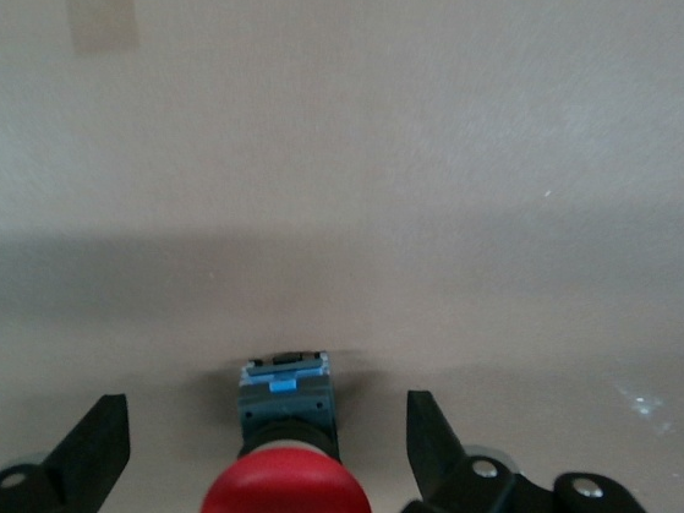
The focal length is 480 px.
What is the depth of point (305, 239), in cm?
16.7
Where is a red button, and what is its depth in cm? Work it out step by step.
Position in the image: (285, 481)
Opposite edges: (217, 479), (355, 479)
Size in pixels = 355 - 217 = 138 px
Real size ≈ 3.2 cm
Distance = focal length · real size / size in pixels = 480 · 3.2 / 138 = 11.1 cm
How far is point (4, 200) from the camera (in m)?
0.166
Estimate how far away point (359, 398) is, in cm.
17.1
